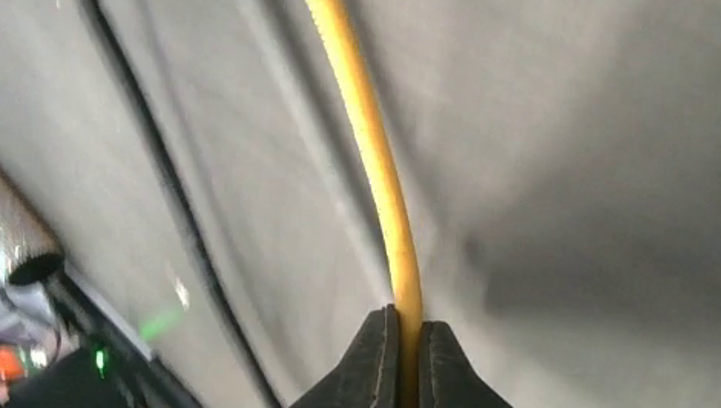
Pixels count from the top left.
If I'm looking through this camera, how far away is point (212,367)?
Roughly 12.9 inches.
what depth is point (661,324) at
About 4.3 inches from the camera.
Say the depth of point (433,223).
Its depth is about 5.7 inches.
